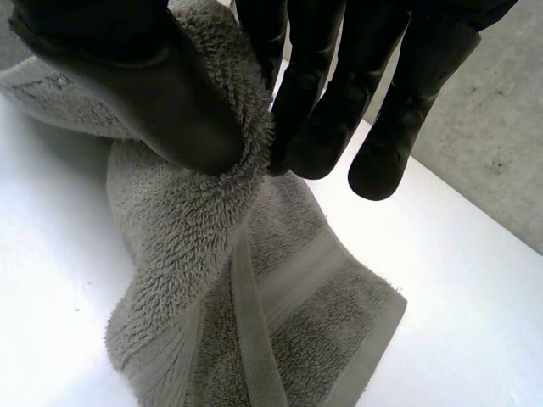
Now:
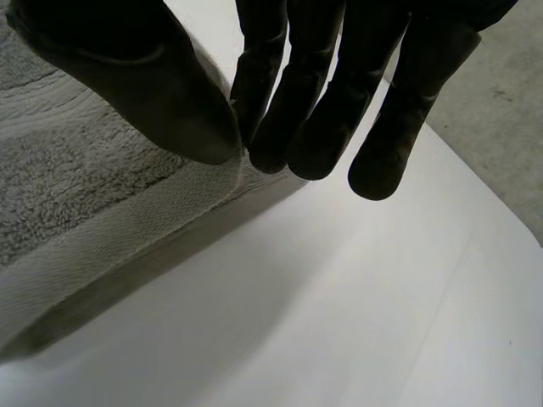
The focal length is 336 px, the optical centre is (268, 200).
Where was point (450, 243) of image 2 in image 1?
out of view
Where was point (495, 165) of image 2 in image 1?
out of view
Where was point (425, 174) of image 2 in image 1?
out of view
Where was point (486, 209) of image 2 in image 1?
out of view
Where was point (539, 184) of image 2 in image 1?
out of view
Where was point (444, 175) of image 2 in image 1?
out of view
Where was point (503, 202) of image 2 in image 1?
out of view
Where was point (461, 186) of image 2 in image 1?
out of view
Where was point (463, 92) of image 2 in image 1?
out of view
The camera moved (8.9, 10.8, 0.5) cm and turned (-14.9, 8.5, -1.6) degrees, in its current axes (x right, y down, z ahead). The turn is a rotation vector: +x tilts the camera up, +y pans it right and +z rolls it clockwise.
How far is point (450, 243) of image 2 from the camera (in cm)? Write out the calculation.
In image 1: out of view, so can't triangulate
Depth by eye ≈ 39.5 cm
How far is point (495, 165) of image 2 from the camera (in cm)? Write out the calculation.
In image 1: out of view, so can't triangulate
Depth by eye ≈ 56.7 cm
